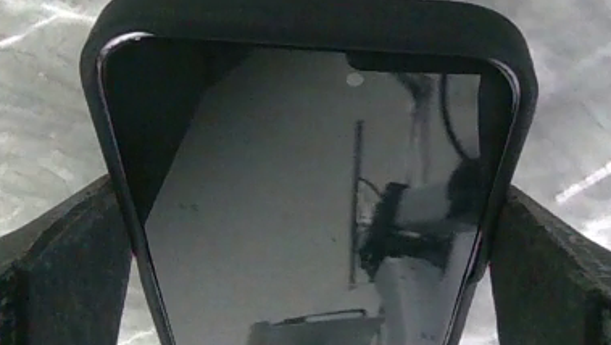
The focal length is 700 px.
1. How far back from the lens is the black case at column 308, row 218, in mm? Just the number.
135
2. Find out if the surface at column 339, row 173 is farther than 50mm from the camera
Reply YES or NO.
YES.
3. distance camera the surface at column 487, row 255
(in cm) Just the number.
14.0
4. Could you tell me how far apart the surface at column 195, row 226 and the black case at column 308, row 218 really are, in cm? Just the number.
2.2
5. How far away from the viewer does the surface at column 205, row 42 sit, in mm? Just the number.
105
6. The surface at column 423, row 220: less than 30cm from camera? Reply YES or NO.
YES.
